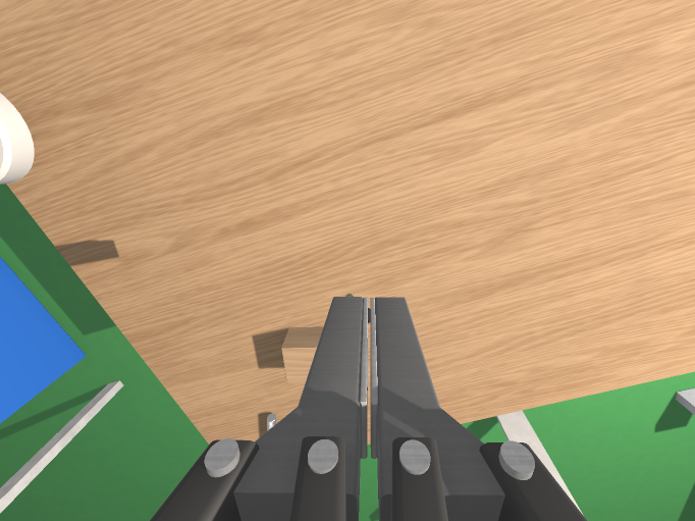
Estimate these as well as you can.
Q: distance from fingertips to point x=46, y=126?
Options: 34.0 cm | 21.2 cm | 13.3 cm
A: 34.0 cm
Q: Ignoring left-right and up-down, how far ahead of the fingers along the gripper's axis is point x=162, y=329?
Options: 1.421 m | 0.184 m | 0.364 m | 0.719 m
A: 0.184 m
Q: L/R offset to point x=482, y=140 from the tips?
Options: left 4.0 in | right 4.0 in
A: right 4.0 in
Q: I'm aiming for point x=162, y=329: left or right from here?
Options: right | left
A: left
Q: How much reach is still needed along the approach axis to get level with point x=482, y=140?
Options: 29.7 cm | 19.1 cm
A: 19.1 cm
